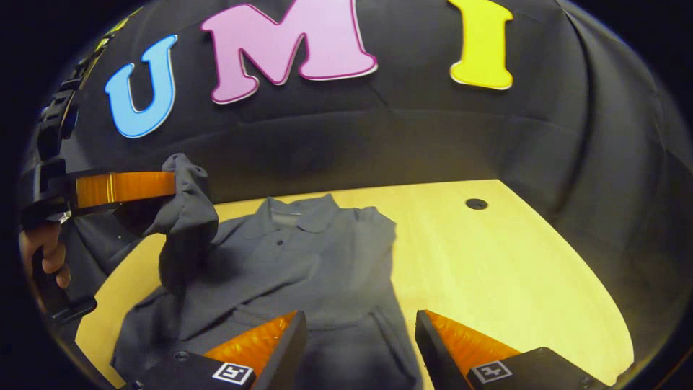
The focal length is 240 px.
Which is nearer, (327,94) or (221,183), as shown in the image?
(327,94)

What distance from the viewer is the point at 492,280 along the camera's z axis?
0.28m

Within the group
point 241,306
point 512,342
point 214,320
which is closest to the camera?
point 512,342

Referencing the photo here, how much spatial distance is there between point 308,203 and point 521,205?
1.733 feet

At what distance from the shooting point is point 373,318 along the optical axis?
0.24 m

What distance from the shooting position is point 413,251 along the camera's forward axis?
0.37 meters

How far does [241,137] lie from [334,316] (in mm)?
479

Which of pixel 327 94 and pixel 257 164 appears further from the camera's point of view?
pixel 257 164

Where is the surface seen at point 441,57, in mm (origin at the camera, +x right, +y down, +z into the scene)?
(188, -332, 372)

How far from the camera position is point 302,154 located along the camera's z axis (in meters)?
0.54

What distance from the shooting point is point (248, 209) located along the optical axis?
1.945 feet

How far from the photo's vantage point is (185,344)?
0.643ft

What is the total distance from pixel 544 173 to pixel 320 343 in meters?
0.73

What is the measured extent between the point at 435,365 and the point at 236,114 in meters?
0.57

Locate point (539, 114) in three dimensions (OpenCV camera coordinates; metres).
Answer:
(0.507, -0.265, 0.423)

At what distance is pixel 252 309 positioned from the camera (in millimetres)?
271

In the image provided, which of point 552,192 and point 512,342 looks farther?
point 552,192

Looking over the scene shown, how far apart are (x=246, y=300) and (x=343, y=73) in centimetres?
48.7

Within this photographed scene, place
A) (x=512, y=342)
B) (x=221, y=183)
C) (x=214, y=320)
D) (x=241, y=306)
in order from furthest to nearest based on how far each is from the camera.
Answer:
1. (x=221, y=183)
2. (x=241, y=306)
3. (x=214, y=320)
4. (x=512, y=342)

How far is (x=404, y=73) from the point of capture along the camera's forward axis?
1.334 ft

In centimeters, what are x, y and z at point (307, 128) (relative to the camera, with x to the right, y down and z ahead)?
(-8.8, -16.9, 49.6)

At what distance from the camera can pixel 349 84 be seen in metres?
0.43

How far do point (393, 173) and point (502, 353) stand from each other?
538mm
